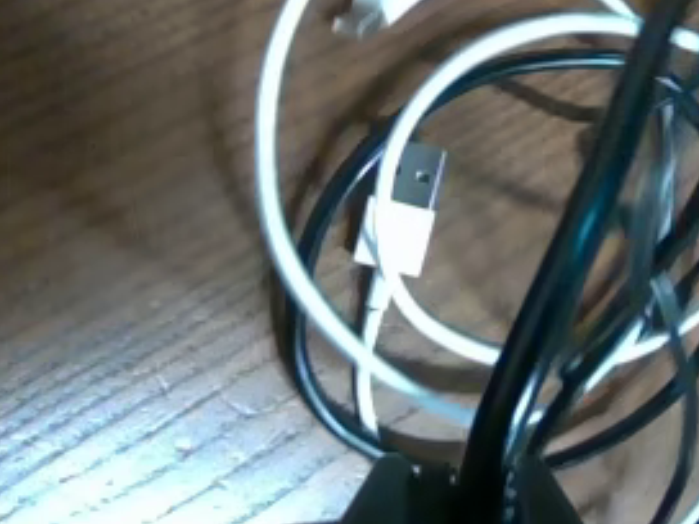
So how far is point x=176, y=52 from point x=178, y=417 in m? Round it.
The distance is about 0.07 m.
camera to point x=247, y=497 distance pls
Answer in m. Round it.
It's about 0.17 m away.
Estimate the distance from the camera to point x=335, y=471. Answer in m. Round it.
0.17 m or so.
Checking: how far is point x=471, y=342 from my camera right now in m? Round it.
About 0.18 m.
Depth to point x=178, y=417, please. Answer in m. Round it.
The depth is 0.16 m.
From the camera's point of view, how much farther is point x=471, y=206 than point x=176, y=52 in m? Round it.
Around 0.03 m deeper.
Kindly provide the distance between point x=335, y=471 and point x=247, y=497. Answer in m. Round it.
That's roughly 0.02 m.
